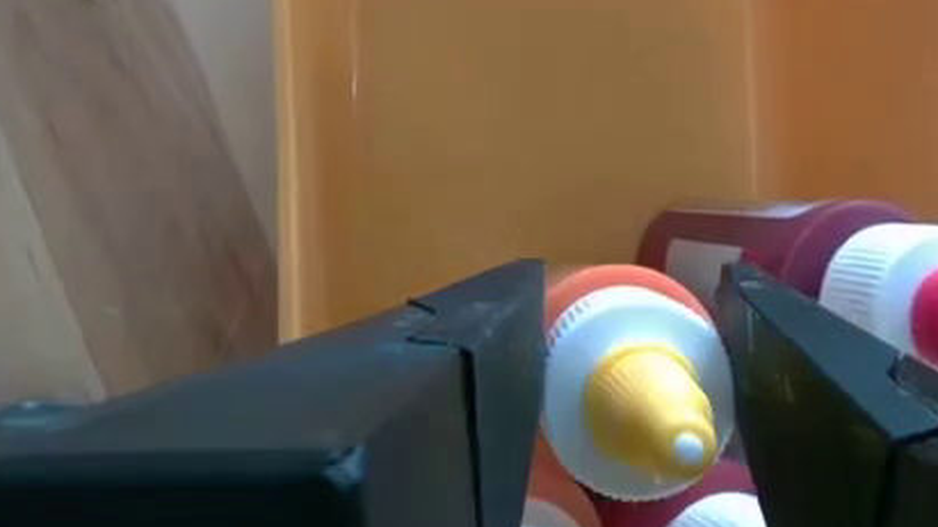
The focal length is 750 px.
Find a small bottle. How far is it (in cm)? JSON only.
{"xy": [640, 393], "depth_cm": 8.6}
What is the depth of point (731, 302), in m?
0.096
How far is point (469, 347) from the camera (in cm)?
6.6
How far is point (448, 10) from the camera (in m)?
0.191
